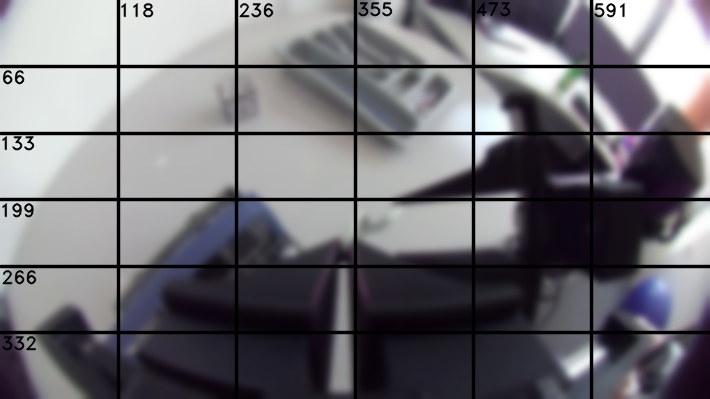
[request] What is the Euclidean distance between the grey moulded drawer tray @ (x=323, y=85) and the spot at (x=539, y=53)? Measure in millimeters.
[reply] 1518 millimetres
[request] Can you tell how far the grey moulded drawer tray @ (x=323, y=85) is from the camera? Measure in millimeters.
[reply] 466 millimetres
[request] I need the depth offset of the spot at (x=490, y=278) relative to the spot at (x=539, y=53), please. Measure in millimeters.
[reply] -946 millimetres
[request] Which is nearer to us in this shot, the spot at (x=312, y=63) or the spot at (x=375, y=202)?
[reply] The spot at (x=375, y=202)
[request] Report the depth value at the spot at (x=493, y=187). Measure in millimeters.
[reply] 119 millimetres
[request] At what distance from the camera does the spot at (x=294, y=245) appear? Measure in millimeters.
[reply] 241 millimetres
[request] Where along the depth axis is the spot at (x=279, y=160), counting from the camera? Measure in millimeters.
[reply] 421 millimetres
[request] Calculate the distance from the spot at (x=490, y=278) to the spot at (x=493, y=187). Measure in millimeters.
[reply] 51 millimetres
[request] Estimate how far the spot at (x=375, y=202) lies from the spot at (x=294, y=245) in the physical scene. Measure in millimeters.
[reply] 201 millimetres
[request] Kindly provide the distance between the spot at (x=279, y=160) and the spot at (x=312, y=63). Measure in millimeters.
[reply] 277 millimetres
